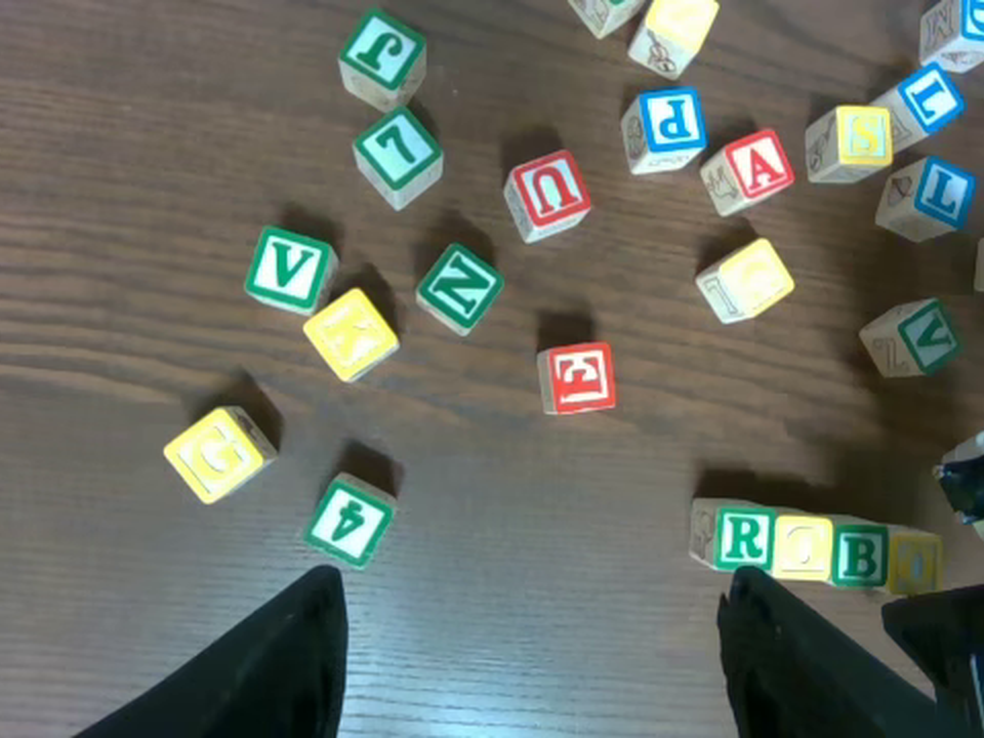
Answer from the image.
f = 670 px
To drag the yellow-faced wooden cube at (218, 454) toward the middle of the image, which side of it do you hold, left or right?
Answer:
Right.
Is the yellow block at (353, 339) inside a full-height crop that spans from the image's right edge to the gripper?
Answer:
No.
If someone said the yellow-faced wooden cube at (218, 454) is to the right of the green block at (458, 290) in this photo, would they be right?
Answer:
No.
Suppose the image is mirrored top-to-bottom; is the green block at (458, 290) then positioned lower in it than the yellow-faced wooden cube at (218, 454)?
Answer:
Yes.
